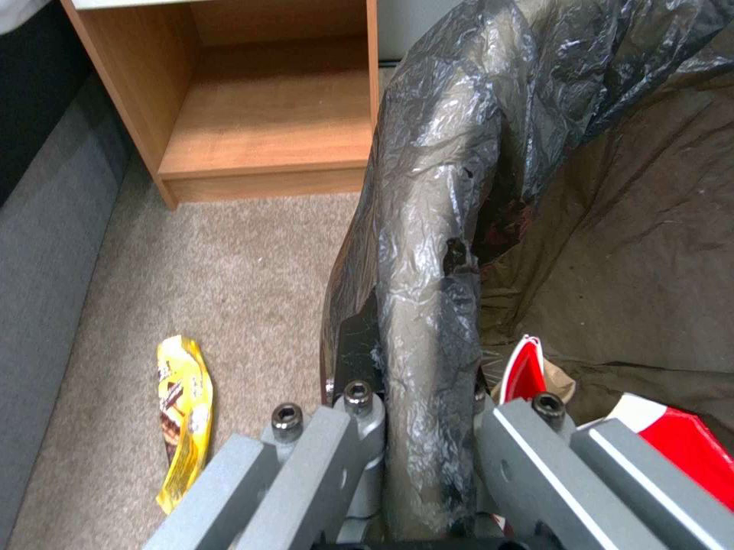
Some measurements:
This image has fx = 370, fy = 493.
How far away does the spot at <228, 292> sit from the point where this was shot? Reply in plain English.

56 cm or so.

Tell me if the spot at <52, 68> is beyond 20 cm from the camera. Write 1 for yes and 0 for no.

1

What's the depth of the spot at <51, 480> in this frame? Reply in plain English.

About 45 cm from the camera.

Given the spot at <249, 365> and the spot at <563, 73>, return the one closer to the camera. Reply in plain English.

The spot at <563, 73> is the nearer one.

Compared with the spot at <490, 221>, is the spot at <103, 270> farther from the camera? Write 1 for yes and 0 for no.

1

What's the straight distance from the spot at <103, 270> over to the spot at <490, 221>? Reply in plain English.

Somewhere around 63 cm.

